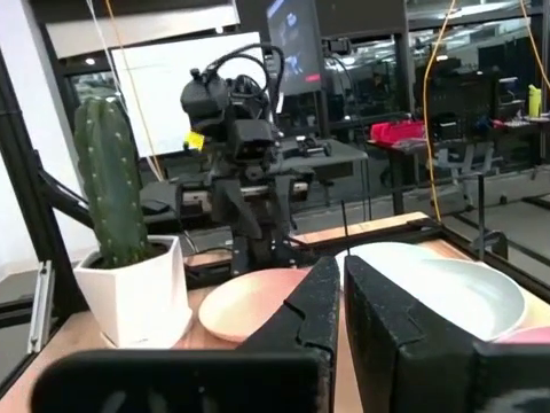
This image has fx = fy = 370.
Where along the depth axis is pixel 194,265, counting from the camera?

80 cm.

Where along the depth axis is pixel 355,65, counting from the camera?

341 cm.

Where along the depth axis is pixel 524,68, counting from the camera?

349 cm.

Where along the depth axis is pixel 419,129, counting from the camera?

243 cm.

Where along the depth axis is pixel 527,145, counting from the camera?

349 cm.

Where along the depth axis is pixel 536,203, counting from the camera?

293 cm.

